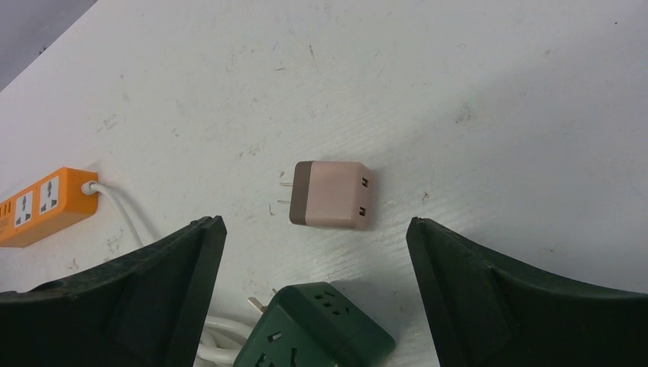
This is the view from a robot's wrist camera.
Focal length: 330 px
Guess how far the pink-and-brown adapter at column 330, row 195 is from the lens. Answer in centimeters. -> I'd estimate 20.0 cm.
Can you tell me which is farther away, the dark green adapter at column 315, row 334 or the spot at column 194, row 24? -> The spot at column 194, row 24 is deeper.
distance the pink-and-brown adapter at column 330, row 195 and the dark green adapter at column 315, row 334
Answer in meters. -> My estimate is 0.079 m.
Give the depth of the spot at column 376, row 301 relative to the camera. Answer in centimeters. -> It's about 20.0 cm away.
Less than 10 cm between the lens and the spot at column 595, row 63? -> No
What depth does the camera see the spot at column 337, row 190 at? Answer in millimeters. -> Its depth is about 198 mm.
